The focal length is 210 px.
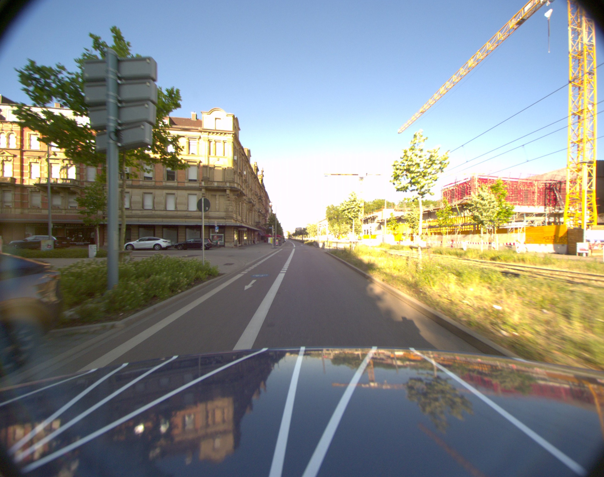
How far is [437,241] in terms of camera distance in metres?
36.4

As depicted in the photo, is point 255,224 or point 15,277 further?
point 255,224

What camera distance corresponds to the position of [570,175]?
3424 cm

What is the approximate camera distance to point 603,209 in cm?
3856

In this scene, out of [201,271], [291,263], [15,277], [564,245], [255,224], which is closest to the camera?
[15,277]

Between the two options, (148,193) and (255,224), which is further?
(255,224)

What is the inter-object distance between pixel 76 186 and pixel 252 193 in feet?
90.4

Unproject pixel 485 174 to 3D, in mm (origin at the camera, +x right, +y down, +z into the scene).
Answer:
(30619, -11216, 35624)

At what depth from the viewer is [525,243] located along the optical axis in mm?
25166

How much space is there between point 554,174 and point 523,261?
51.2 meters

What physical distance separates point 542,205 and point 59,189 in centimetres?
7499

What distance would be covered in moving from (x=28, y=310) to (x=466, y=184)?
4764 centimetres

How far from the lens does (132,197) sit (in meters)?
28.2

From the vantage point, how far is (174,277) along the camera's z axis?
678cm

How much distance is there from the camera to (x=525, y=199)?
3817 centimetres

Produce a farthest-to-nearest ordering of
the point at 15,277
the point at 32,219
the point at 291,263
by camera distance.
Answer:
the point at 32,219
the point at 291,263
the point at 15,277

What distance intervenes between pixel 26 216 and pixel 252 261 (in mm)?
33378

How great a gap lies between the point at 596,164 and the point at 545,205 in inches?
454

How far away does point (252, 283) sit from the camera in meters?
7.83

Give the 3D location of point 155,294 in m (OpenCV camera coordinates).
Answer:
(-3.57, 1.29, 5.11)

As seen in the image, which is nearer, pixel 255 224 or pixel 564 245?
pixel 564 245

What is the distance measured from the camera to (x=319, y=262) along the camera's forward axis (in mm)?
13864

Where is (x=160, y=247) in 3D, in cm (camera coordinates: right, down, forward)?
(-1660, 70, 2470)
